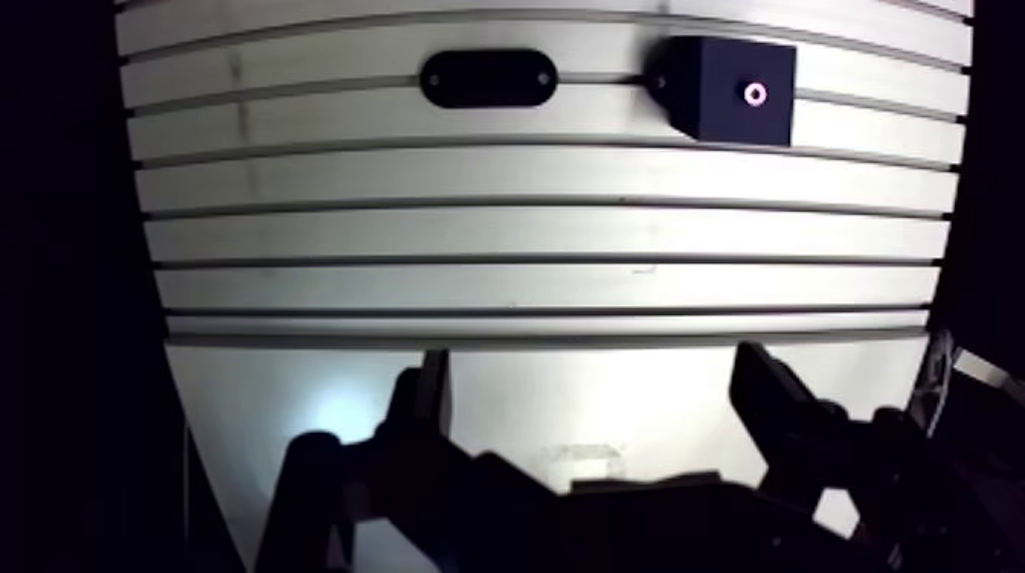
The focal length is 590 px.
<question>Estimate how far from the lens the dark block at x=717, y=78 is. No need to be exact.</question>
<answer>The camera is 14 inches from the dark block at x=717, y=78.</answer>
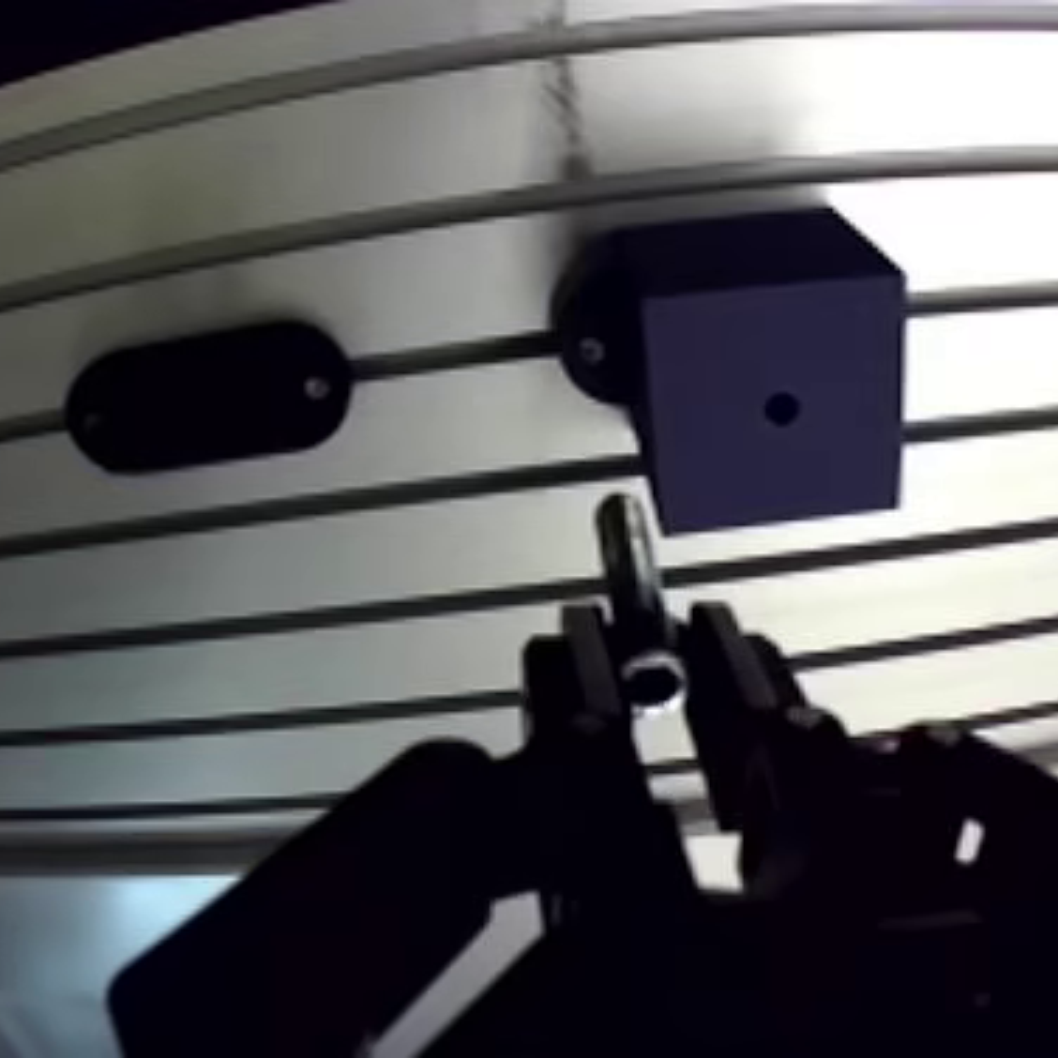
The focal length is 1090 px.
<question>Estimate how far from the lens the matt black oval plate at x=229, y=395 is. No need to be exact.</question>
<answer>The camera is 14 inches from the matt black oval plate at x=229, y=395.</answer>
